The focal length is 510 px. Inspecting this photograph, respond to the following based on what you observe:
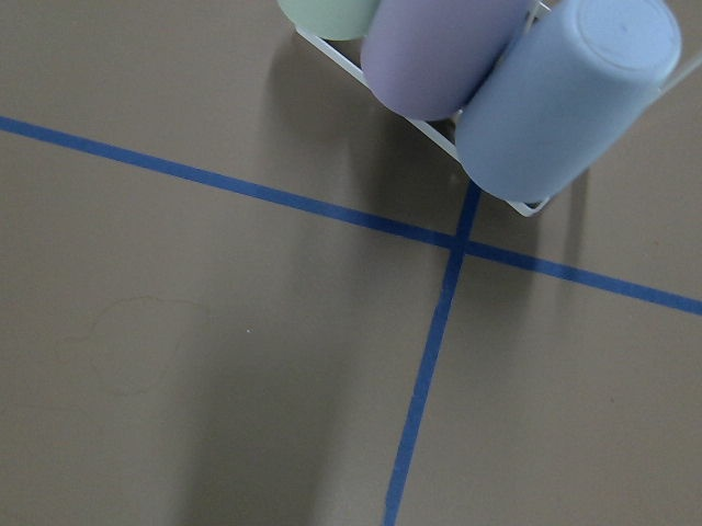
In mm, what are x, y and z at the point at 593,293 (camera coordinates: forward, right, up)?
(354, 170, -22)

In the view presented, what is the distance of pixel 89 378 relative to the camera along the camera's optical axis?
346 millimetres

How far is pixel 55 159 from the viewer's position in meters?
0.37

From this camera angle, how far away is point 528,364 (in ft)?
1.14

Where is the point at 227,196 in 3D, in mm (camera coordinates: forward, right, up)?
(364, -89, 46)

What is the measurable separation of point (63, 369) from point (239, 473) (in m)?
0.14

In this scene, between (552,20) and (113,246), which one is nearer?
(552,20)

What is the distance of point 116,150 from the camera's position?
36.8 centimetres

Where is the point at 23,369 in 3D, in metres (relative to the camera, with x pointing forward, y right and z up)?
(0.346, -0.225, -0.075)

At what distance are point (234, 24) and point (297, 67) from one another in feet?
0.20

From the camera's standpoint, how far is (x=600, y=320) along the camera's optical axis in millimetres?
352

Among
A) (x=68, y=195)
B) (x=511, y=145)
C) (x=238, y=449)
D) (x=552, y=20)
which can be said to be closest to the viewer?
(x=552, y=20)

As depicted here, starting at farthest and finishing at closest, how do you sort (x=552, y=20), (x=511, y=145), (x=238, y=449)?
(x=238, y=449)
(x=511, y=145)
(x=552, y=20)

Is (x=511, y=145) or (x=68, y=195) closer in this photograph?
(x=511, y=145)

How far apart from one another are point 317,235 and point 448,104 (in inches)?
4.99

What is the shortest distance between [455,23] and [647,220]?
0.22 metres

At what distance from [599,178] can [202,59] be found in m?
0.30

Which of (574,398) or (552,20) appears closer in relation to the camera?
(552,20)

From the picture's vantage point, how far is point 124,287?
35.4 cm

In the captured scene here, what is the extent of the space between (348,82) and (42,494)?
35.5cm

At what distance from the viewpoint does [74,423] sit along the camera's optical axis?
13.44 inches

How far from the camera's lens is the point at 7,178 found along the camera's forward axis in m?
0.36

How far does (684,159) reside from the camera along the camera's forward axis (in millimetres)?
368
